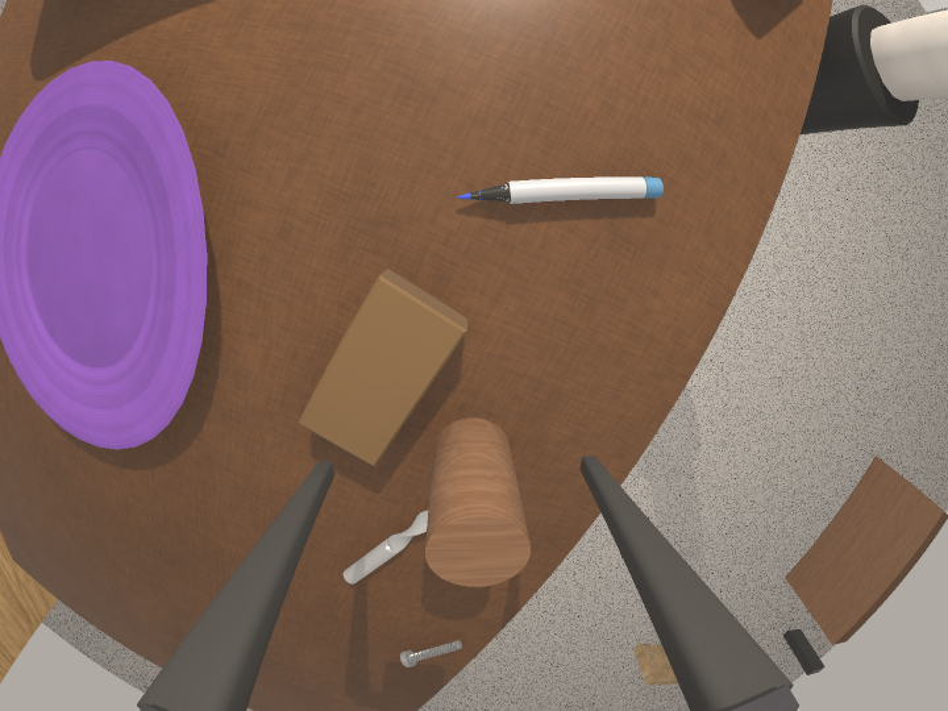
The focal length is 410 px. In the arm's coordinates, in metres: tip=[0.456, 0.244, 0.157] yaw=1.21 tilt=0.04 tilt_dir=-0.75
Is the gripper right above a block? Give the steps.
Block: pixel (382, 368)
Going straight down, the gripper lands at: (457, 375)
Offset right in the image ≈ -0.032 m
Offset up in the image ≈ 0.014 m
Image right, in the arm's axes = (cos(yaw), sin(yaw)) = (cos(1.21), sin(1.21)) = (0.353, 0.936)
Image up, in the arm's axes = (-sin(yaw), cos(yaw)) = (-0.936, 0.353)
Move = offset right × image right + offset up × image up = -0.032 × (0.353, 0.936) + 0.014 × (-0.936, 0.353) = (-0.024, -0.025) m
Target = tip + move = (0.456, 0.244) + (-0.024, -0.025) = (0.432, 0.219) m
Distance to move = √((-0.024)² + (-0.025)²) = 0.035 m
Lined up (within 0.02 m)? 0.035 ≥ 0.02, so no
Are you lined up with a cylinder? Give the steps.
Cylinder: pixel (474, 507)
Going straight down, the gripper lands at: (457, 375)
Offset right in the image ≈ 0.006 m
Offset up in the image ≈ -0.024 m
Image right, in the arm's axes = (cos(yaw), sin(yaw)) = (cos(1.21), sin(1.21)) = (0.353, 0.936)
Image up, in the arm's axes = (-sin(yaw), cos(yaw)) = (-0.936, 0.353)
Move = offset right × image right + offset up × image up = 0.006 × (0.353, 0.936) + (-0.024) × (-0.936, 0.353) = (0.025, -0.003) m
Target = tip + move = (0.456, 0.244) + (0.025, -0.003) = (0.481, 0.241) m
Distance to move = √(0.025² + (-0.003)²) = 0.025 m
Lined up (within 0.02 m)? 0.025 ≥ 0.02, so no
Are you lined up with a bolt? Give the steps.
Bolt: pixel (411, 656)
Going straight down, the gripper lands at: (457, 375)
Offset right in the image ≈ -0.044 m
Offset up in the image ≈ -0.251 m
Image right, in the arm's axes = (cos(yaw), sin(yaw)) = (cos(1.21), sin(1.21)) = (0.353, 0.936)
Image up, in the arm's axes = (-sin(yaw), cos(yaw)) = (-0.936, 0.353)
Move = offset right × image right + offset up × image up = -0.044 × (0.353, 0.936) + (-0.251) × (-0.936, 0.353) = (0.219, -0.130) m
Target = tip + move = (0.456, 0.244) + (0.219, -0.130) = (0.675, 0.114) m
Distance to move = √(0.219² + (-0.130)²) = 0.255 m
Lined up (within 0.02 m)? 0.255 ≥ 0.02, so no
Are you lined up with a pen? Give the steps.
Pen: pixel (570, 190)
Going straight down, the gripper lands at: (457, 375)
Offset right in the image ≈ 0.051 m
Offset up in the image ≈ 0.090 m
Image right, in the arm's axes = (cos(yaw), sin(yaw)) = (cos(1.21), sin(1.21)) = (0.353, 0.936)
Image up, in the arm's axes = (-sin(yaw), cos(yaw)) = (-0.936, 0.353)
Move = offset right × image right + offset up × image up = 0.051 × (0.353, 0.936) + 0.090 × (-0.936, 0.353) = (-0.066, 0.080) m
Target = tip + move = (0.456, 0.244) + (-0.066, 0.080) = (0.390, 0.324) m
Distance to move = √((-0.066)² + 0.080²) = 0.104 m
Lined up (within 0.02 m)? 0.104 ≥ 0.02, so no
